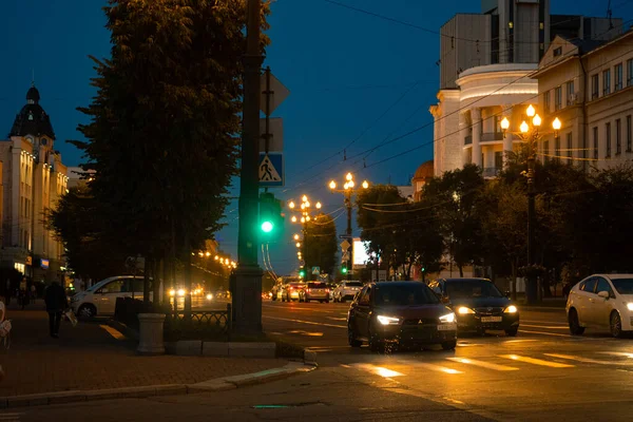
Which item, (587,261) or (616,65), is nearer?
(587,261)

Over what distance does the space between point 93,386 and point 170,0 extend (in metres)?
15.8

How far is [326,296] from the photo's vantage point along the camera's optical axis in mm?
72375

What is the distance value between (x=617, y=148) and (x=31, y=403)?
54906mm

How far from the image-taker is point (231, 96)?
1148 inches

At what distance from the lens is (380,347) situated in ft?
69.7

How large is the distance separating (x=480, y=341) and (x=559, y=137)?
5005 centimetres

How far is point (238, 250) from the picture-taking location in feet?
63.8

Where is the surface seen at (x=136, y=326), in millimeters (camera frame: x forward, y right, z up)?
(25547, -4484, -2880)

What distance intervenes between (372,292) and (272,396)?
928 centimetres

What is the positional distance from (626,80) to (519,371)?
48890mm

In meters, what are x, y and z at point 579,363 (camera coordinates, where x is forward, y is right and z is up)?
(17.05, 4.38, -2.54)

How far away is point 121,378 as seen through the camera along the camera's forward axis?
14859 mm

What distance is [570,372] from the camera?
15.4 m

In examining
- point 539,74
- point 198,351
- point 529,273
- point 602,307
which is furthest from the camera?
point 539,74

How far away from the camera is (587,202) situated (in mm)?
48281

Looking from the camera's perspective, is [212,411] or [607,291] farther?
[607,291]

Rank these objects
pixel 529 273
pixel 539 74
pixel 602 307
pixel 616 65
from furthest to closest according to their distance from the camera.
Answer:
1. pixel 539 74
2. pixel 616 65
3. pixel 529 273
4. pixel 602 307

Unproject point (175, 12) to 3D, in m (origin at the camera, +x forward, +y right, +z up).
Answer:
(27.02, -3.71, 5.24)

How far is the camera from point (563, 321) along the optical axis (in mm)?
34719

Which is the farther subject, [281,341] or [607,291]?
[607,291]

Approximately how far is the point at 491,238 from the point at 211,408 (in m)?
50.8

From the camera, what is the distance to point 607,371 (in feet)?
50.7
